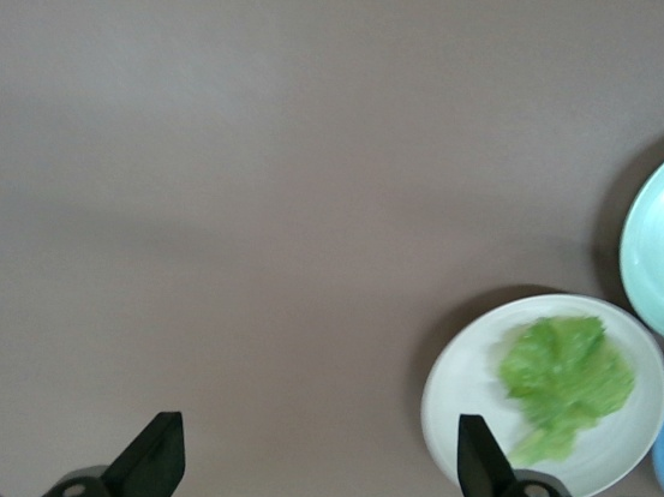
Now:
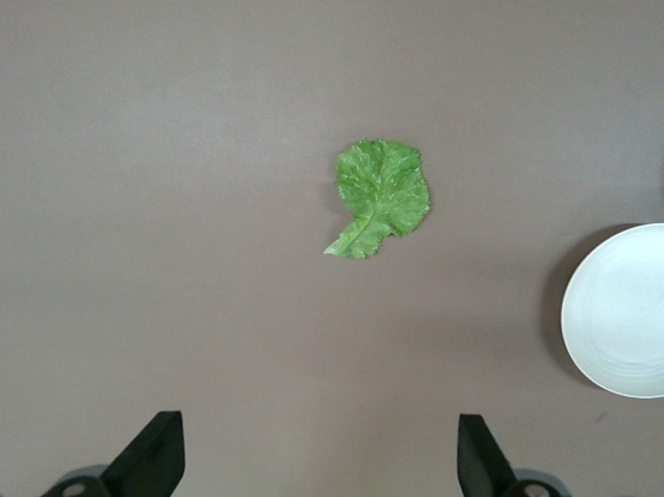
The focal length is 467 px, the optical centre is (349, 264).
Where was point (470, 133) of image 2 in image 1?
[334, 134]
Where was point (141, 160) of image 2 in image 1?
out of view
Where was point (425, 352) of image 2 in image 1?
[256, 412]
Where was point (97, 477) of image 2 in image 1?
on the gripper
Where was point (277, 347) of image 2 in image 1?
[64, 384]
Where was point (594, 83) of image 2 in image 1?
[515, 86]
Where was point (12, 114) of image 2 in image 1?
out of view
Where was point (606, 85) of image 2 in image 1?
[531, 92]
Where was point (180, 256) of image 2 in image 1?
out of view
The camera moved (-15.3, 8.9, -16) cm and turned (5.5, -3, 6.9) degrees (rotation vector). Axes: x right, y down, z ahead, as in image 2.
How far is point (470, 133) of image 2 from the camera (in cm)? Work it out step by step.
In image 1: (334, 134)
Lens distortion: small
With the camera's turn undone = (334, 134) rotated by (-5.5, 3, -6.9) degrees = (346, 182)
Shift in x = 346 - 470 = -124 px
Pixels from centre = 346 - 349 = -3 px
Depth = (focal length * move right - pixels from centre * move ahead) / shift = (467 * (-15.3) - (-3) * (-16)) / (-124) = (-7145.1 - 48) / (-124) = -7193.1 / (-124) = 58.0 cm
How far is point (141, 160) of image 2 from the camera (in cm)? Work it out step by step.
In image 1: out of view, so can't triangulate
Estimated depth ~ 60.2 cm
